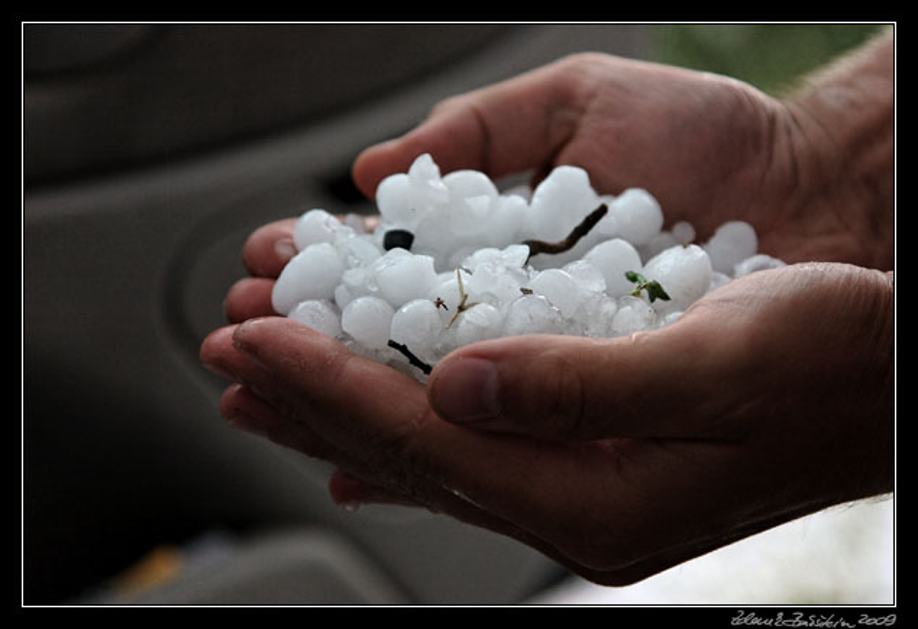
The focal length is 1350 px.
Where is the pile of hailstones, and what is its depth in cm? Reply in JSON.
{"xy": [498, 264], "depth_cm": 31.3}
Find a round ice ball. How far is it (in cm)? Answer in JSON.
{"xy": [561, 202], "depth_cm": 34.5}
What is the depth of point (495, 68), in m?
0.473
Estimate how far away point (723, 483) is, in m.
0.295
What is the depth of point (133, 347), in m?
0.455
